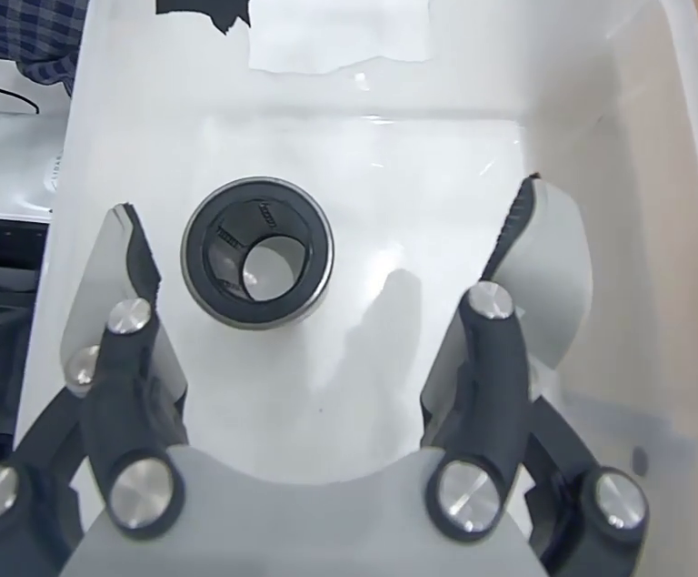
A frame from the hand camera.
Prompt: Quick one: point (361, 280) nearer the lens than point (8, 558)?
Options: No | Yes
Response: No

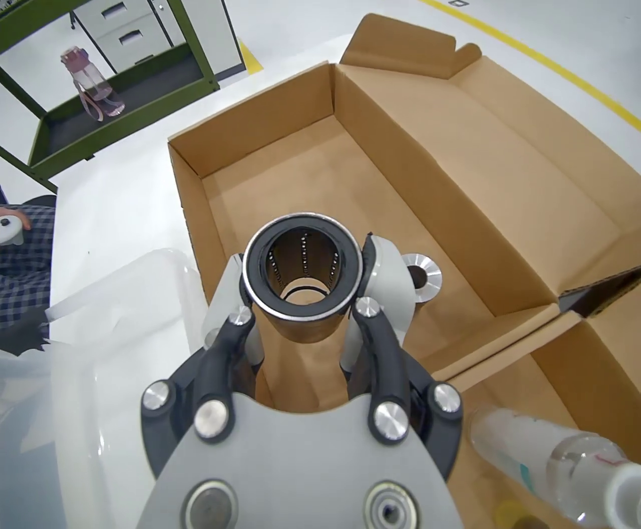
Prompt: Quick one: point (141, 272) nearer the lens than point (566, 312)?
Options: No | Yes
Response: No

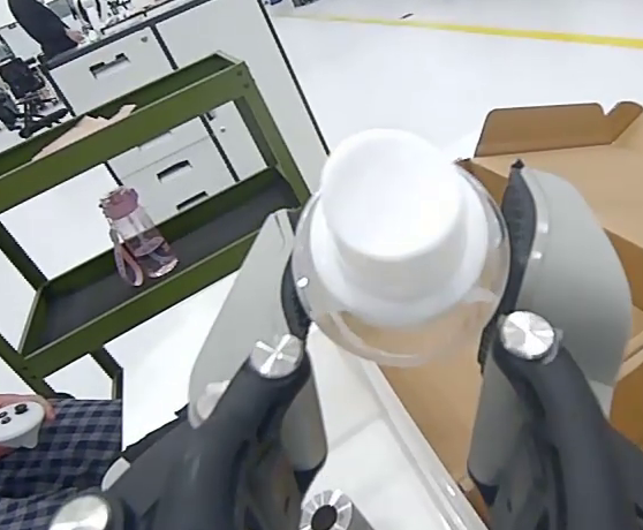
Prompt: Quick one: point (182, 103) nearer the lens than point (214, 239)?
Options: Yes | No
Response: Yes

